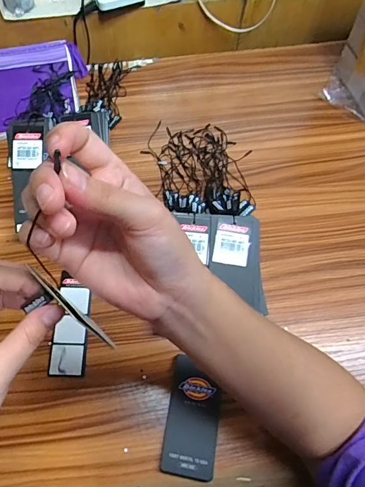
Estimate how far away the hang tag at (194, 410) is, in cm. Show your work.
Edges: (189, 358), (173, 475)
Physical size ≈ 11.7 cm
Size in pixels = √((189 - 173)² + (475 - 358)²) = 118 px
Focal length ≈ 380 px
Distance from the camera = focal length · physical size / size in pixels = 380 · 11.7 / 118 = 37.7 cm
